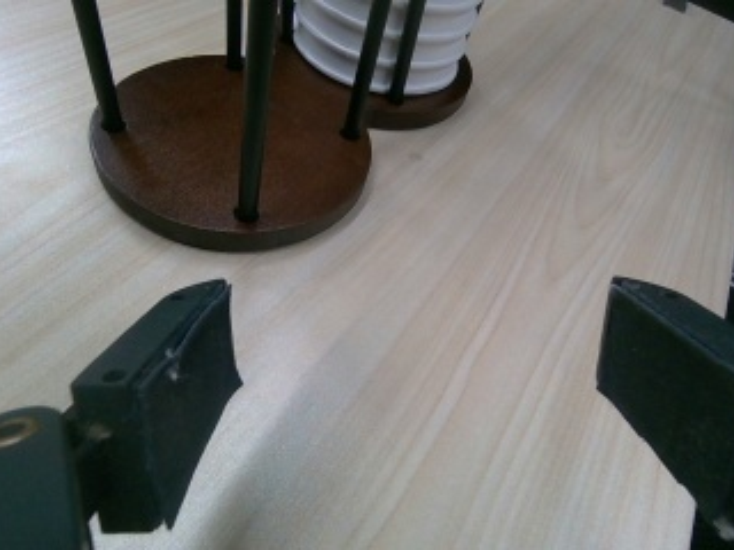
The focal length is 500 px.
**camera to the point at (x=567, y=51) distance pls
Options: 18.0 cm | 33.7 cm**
33.7 cm

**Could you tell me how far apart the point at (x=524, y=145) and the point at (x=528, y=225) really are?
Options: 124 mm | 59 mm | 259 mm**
59 mm

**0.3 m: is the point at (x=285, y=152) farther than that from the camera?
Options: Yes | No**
No

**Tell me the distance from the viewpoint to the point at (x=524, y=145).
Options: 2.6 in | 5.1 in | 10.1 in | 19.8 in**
10.1 in

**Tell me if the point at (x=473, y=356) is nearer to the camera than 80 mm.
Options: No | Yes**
No

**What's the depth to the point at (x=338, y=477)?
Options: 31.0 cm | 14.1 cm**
14.1 cm

